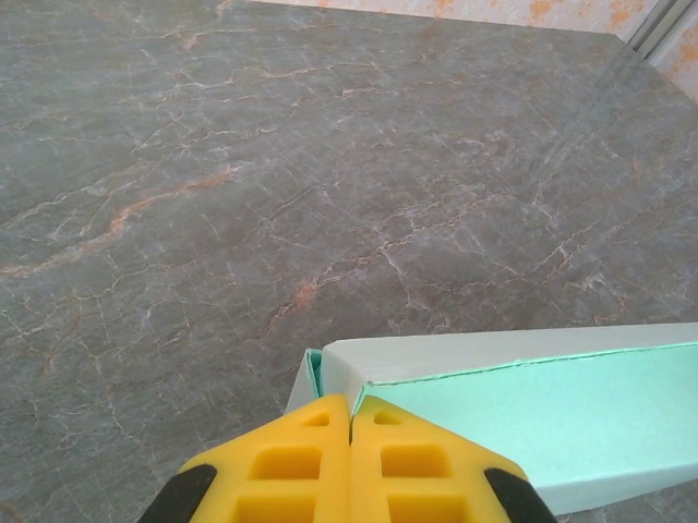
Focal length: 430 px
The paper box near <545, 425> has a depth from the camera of 10.7 cm.
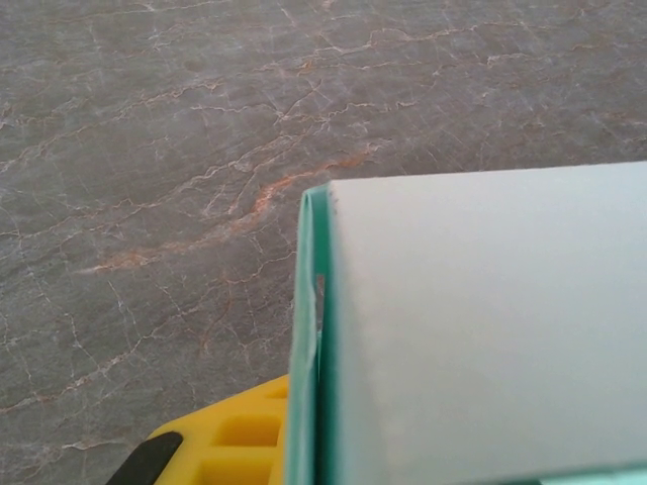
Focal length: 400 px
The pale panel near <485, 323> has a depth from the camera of 4.4 cm.
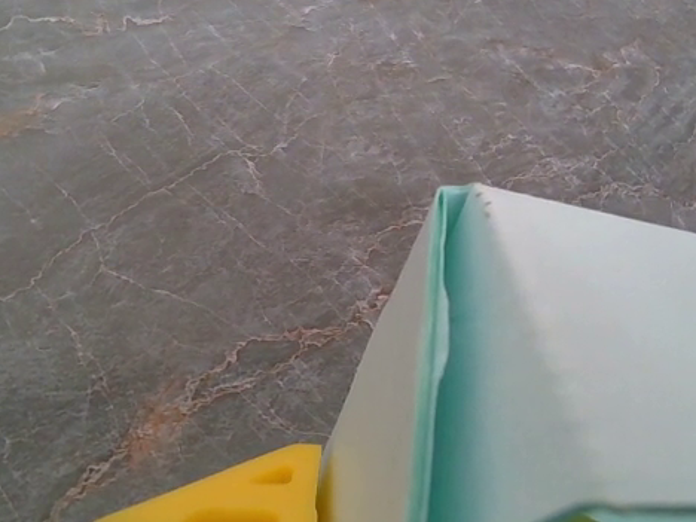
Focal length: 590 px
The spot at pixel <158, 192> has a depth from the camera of 16.7 cm.
